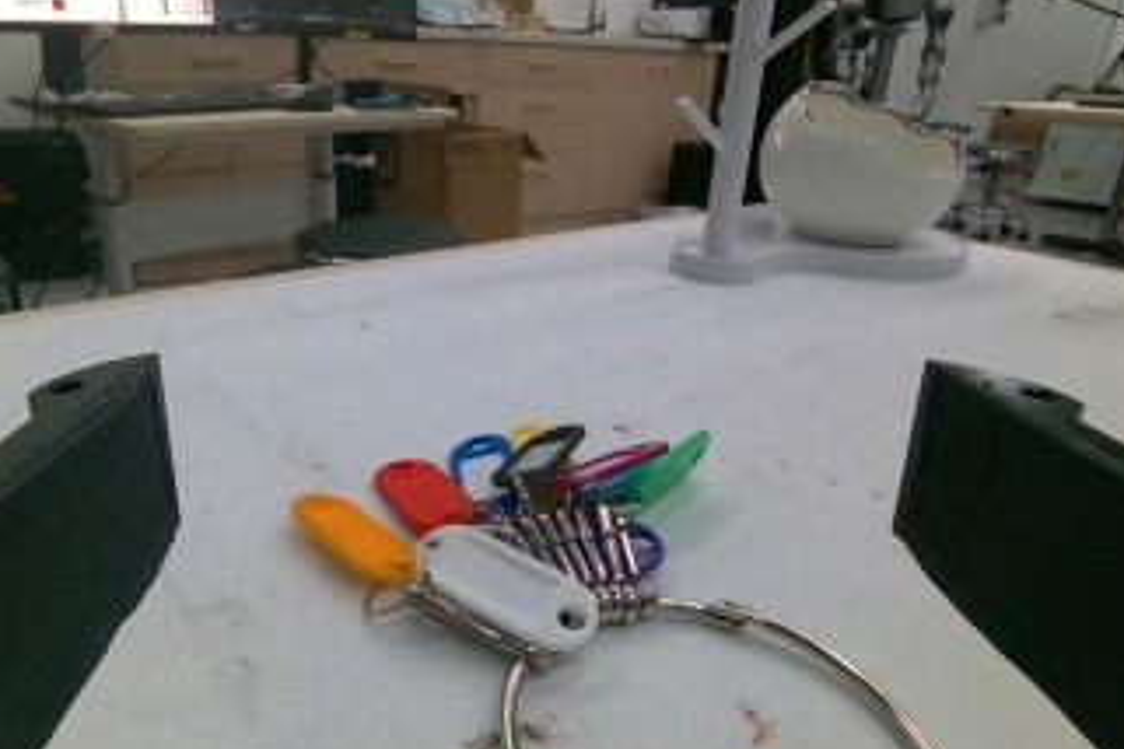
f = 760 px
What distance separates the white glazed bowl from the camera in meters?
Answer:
0.501
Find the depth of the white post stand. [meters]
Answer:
0.533
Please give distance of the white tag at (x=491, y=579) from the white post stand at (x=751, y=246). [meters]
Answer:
0.416
